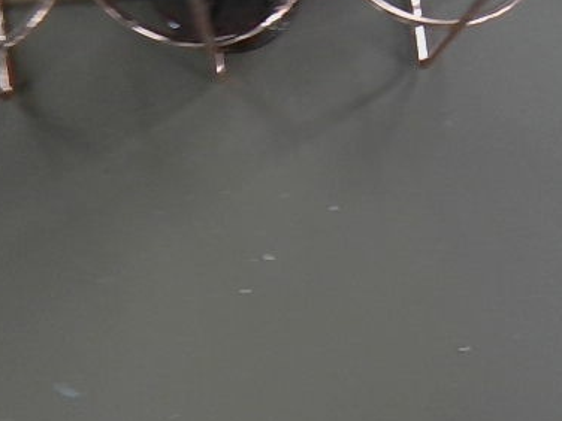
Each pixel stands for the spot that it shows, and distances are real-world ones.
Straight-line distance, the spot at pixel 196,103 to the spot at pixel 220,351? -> 104 mm.
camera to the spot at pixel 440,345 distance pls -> 295 mm.
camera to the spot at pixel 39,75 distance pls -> 295 mm.
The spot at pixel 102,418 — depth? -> 285 mm.
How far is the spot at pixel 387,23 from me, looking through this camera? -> 303 mm.
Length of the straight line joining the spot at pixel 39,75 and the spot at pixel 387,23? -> 147 mm.
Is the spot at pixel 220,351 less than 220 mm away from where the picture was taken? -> No.
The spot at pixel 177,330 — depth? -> 290 mm.
